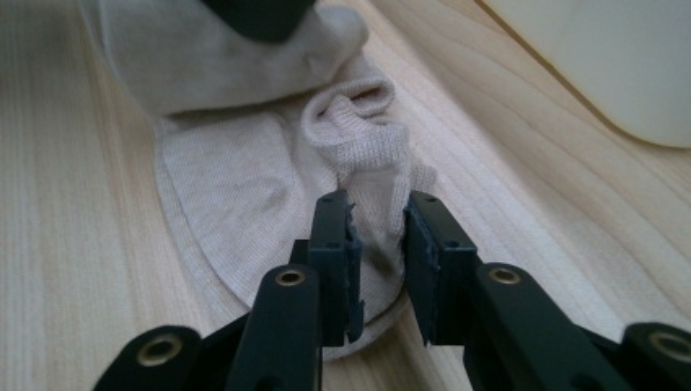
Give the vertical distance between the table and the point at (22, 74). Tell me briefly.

Measured up from the table, the point at (22, 74) is at 0.0 cm.

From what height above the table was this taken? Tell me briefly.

The lens's height over the table is 11.1 cm.

